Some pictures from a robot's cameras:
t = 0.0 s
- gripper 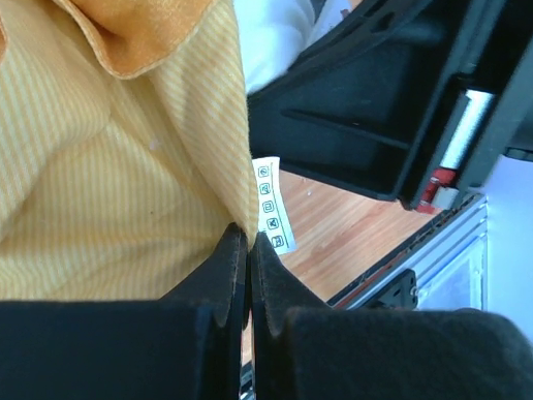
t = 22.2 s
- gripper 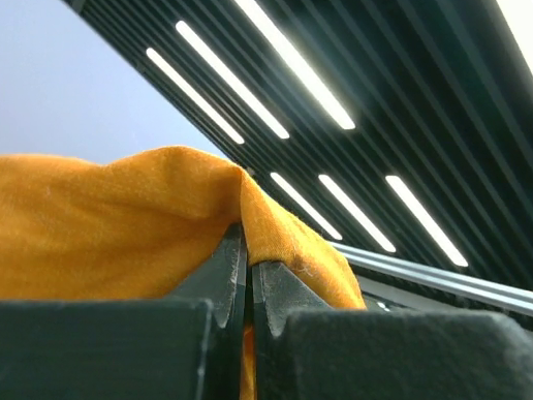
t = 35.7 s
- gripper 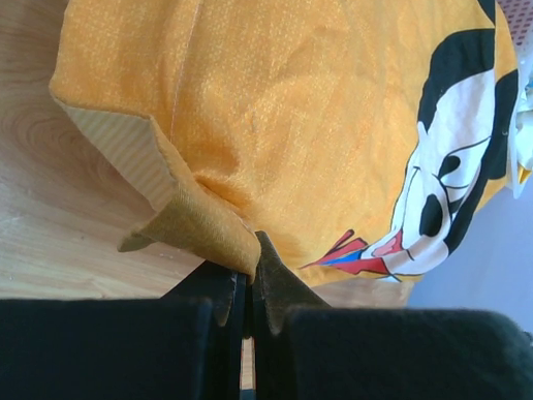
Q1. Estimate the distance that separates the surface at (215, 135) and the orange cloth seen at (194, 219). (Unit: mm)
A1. 75mm

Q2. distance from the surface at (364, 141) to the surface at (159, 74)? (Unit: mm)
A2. 148mm

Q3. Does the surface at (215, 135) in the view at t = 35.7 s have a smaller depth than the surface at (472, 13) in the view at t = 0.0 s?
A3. no

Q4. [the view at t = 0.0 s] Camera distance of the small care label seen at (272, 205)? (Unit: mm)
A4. 171mm

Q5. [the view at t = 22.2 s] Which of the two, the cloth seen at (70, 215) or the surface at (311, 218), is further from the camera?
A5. the surface at (311, 218)

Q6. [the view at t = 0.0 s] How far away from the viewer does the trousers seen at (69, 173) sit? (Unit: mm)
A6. 150mm

